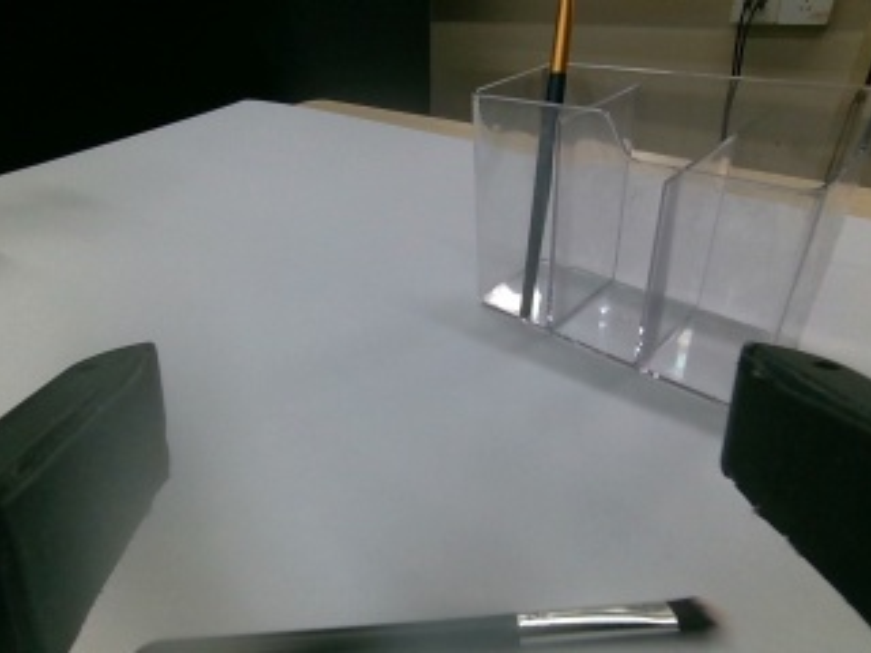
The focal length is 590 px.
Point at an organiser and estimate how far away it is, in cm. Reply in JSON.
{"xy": [662, 199], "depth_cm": 19.6}
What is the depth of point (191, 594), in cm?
17.3
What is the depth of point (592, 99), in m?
0.26
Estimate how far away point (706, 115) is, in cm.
22.7
